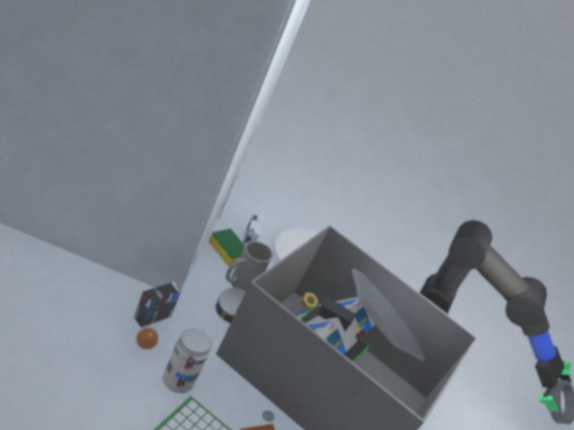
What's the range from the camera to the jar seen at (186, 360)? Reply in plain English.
Estimated at 1.22 m.

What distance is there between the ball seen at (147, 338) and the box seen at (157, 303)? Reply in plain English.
About 0.07 m, straight-line.

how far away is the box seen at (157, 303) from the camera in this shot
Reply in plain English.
About 1.34 m from the camera.

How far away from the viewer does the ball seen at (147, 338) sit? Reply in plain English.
Close to 1.30 m.

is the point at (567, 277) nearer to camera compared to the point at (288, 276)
No

